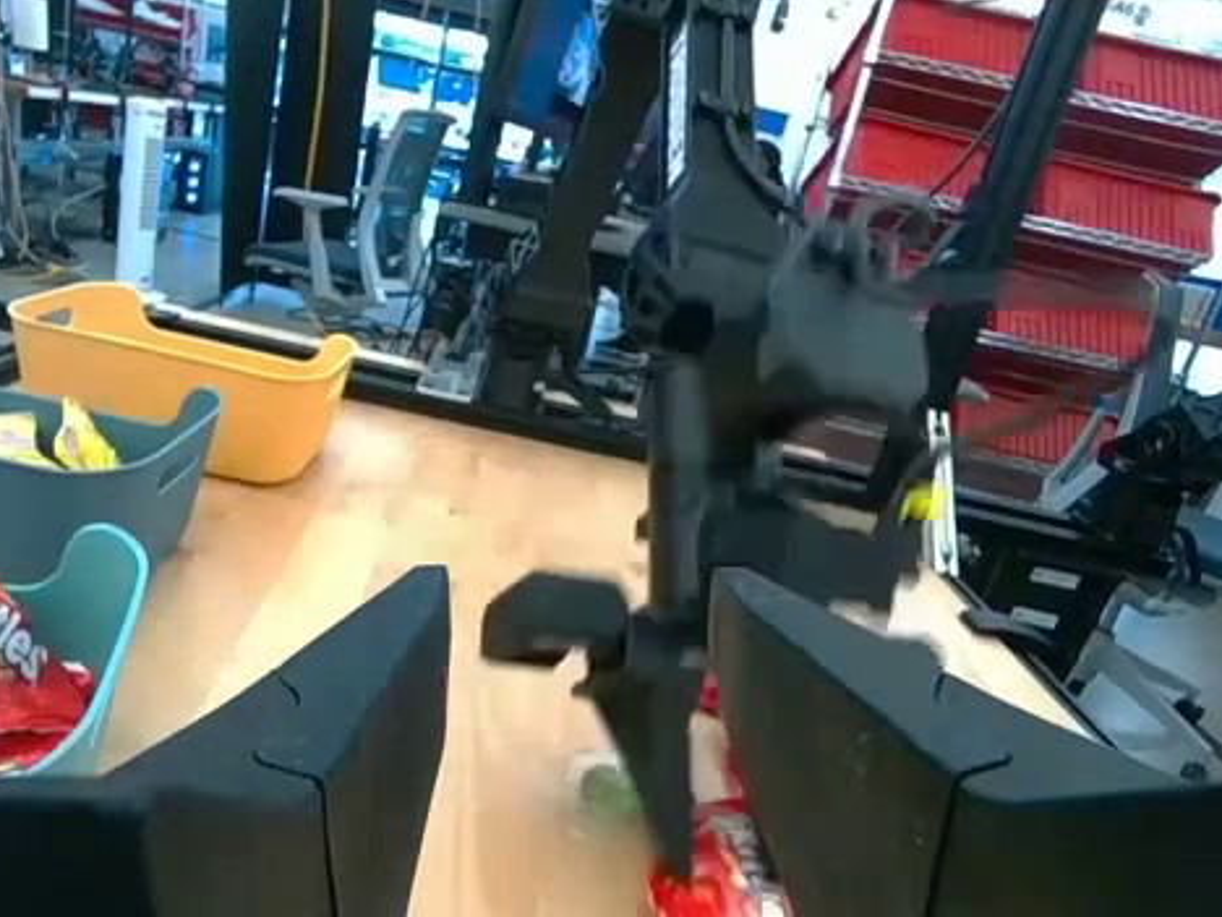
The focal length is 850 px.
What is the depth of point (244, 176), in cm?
327.2
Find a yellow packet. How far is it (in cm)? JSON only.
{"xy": [74, 448], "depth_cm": 40.4}
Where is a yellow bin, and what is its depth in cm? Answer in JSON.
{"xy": [103, 359], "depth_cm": 50.7}
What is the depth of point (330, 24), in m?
3.086
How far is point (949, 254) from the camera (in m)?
0.742
